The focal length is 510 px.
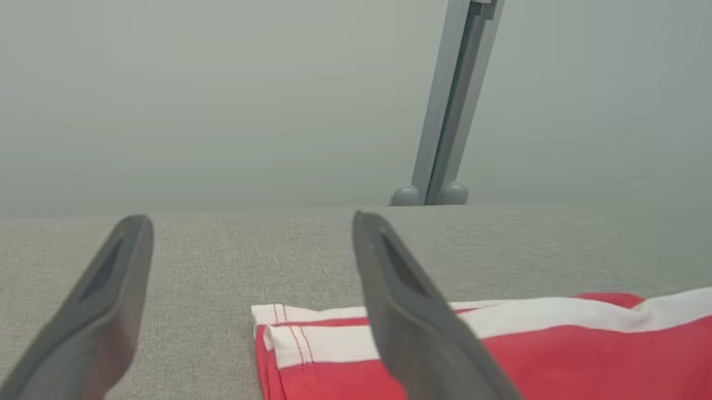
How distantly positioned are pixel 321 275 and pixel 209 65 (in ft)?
1.21

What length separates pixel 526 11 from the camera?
26.91 inches

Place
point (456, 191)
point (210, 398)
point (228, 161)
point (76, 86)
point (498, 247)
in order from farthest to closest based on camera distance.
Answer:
point (456, 191) > point (228, 161) > point (76, 86) > point (498, 247) > point (210, 398)

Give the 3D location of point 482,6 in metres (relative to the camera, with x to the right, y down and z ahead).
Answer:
(0.155, -0.243, 0.666)

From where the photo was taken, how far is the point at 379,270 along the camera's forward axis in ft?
0.31

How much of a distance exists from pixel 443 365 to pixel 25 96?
61.2 centimetres

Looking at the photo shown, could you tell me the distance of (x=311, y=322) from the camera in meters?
0.26

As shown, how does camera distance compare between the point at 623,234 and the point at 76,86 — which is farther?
the point at 76,86

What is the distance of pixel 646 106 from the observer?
804mm

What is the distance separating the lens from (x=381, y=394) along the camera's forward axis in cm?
22.4

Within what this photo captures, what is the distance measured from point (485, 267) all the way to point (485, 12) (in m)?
0.43

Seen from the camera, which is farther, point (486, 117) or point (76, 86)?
point (486, 117)

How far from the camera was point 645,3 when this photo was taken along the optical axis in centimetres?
72.3

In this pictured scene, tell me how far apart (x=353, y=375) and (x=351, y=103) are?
47.9 centimetres

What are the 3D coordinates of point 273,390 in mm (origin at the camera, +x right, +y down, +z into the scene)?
(-37, 84, 222)

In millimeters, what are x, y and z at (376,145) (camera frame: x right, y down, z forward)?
(26, -75, 704)

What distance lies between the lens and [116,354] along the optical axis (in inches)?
2.98

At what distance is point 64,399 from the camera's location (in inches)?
2.41

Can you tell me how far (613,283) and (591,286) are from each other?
0.02 m

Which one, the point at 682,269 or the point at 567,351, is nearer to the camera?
the point at 567,351

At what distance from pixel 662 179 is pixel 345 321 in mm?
790

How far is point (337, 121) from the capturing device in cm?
66.9

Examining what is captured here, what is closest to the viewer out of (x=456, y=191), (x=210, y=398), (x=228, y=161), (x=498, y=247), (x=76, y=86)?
(x=210, y=398)
